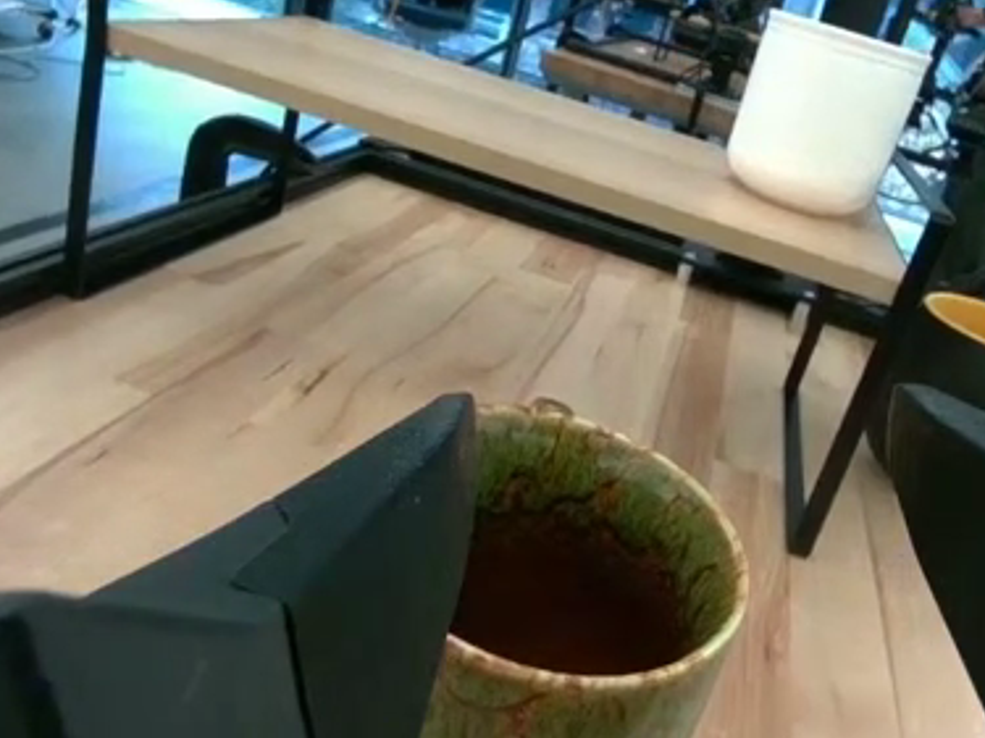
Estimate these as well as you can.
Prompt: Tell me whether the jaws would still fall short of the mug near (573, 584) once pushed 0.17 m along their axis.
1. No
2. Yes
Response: 1

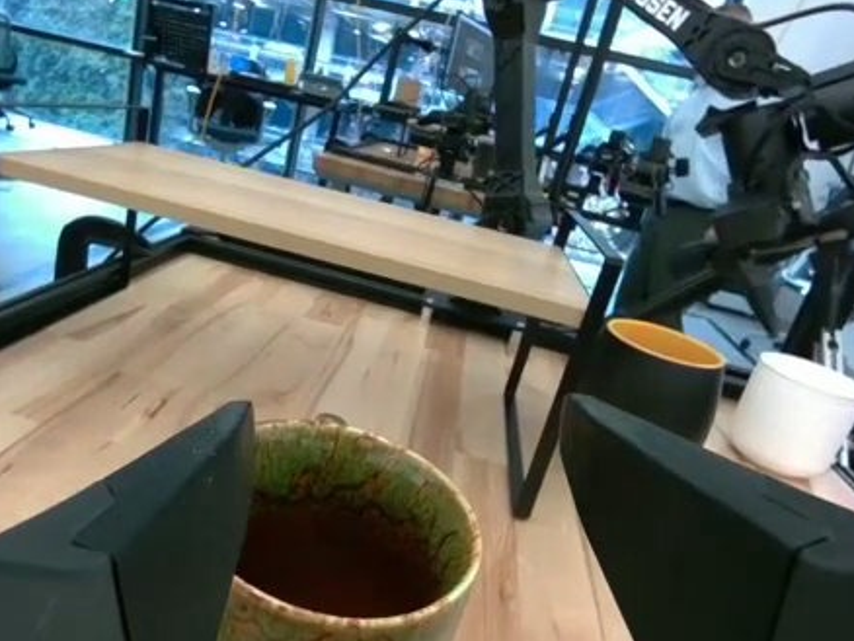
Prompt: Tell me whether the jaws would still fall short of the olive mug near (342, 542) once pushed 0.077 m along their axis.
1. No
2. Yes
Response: 2

